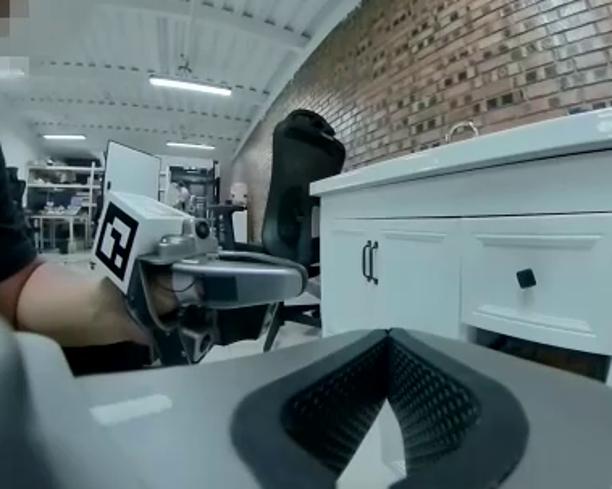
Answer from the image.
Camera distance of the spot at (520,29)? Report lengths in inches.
Roughly 17.2 in.
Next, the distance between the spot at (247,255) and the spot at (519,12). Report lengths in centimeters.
119.1 cm
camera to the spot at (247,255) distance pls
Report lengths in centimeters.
Close to 26.8 cm.
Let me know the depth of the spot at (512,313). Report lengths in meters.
0.320 m, roughly.
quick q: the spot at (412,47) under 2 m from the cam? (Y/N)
Y
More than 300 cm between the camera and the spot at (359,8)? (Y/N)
N
